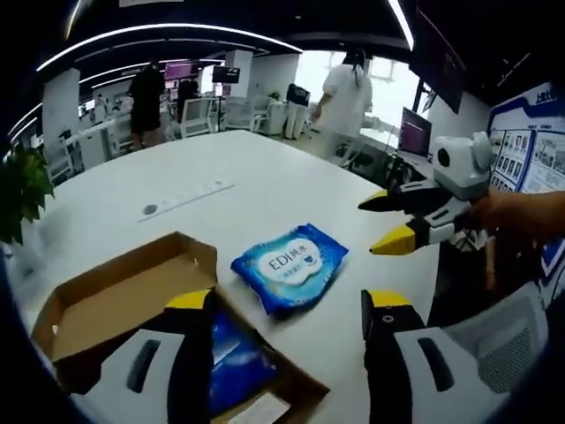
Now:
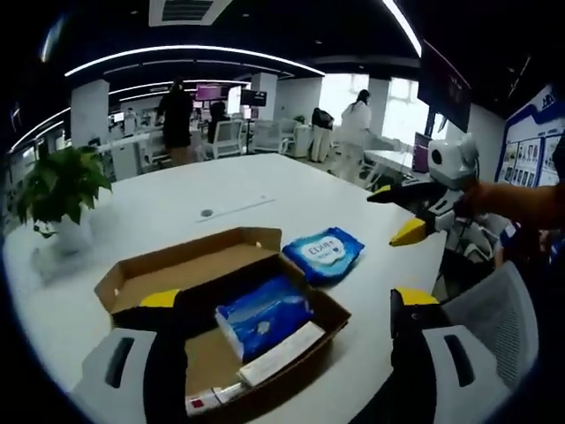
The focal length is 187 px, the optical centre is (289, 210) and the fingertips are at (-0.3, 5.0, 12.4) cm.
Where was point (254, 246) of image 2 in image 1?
[192, 262]
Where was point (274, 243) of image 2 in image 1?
[210, 266]
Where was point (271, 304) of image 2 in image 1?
[213, 364]
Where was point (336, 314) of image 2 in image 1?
[307, 385]
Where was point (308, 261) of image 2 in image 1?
[268, 282]
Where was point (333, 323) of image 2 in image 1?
[305, 391]
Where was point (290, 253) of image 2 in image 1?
[242, 272]
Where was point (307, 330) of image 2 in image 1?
[267, 404]
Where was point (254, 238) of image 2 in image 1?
[192, 251]
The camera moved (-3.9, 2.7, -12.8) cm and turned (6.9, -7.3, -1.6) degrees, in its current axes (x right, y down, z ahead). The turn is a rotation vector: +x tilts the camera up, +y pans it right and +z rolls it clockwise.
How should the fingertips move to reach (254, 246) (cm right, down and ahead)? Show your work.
Same point in image 1: (192, 262)
Lens distortion: too large to triangulate
Depth by eye ~ 36.9 cm
Right of the camera = (x - centre x) * depth / focal length = (254 - 289) * 36.9 / 187 = -6.9 cm
Down from the camera = (y - centre y) * depth / focal length = (246 - 210) * 36.9 / 187 = 7.1 cm
Offset = (right, down, depth) - fingertips = (-6.9, 7.1, 36.9) - (-0.3, 5.0, 12.4) = (-6.6, 2.1, 24.5) cm
Would closing now pinch that exact spot? no
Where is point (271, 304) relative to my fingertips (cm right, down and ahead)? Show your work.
Same point in image 1: (213, 364)
Lens distortion: too large to triangulate
Depth by eye ~ 23.8 cm
Right of the camera ~ -2.5 cm
Down from the camera ~ 13.2 cm
Offset = (right, down, depth) - fingertips = (-2.5, 13.2, 23.8) - (-0.3, 5.0, 12.4) = (-2.2, 8.2, 11.4) cm
Would closing now pinch that exact spot? no
